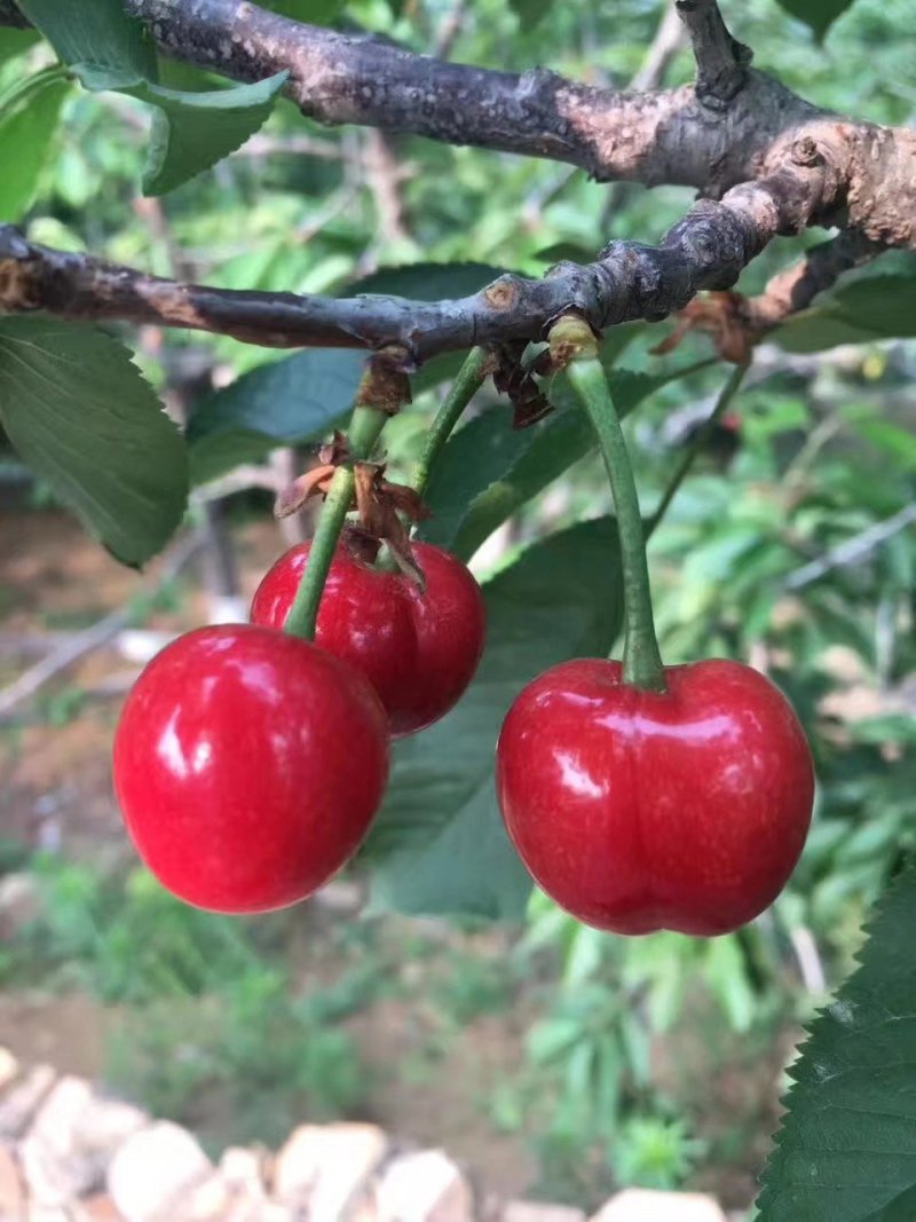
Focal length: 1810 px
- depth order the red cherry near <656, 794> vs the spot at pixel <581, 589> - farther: The spot at pixel <581, 589>
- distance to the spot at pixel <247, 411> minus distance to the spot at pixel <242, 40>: 2.8cm
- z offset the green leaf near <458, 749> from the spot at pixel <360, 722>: 7.5cm
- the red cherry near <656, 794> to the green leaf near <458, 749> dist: 7.1cm
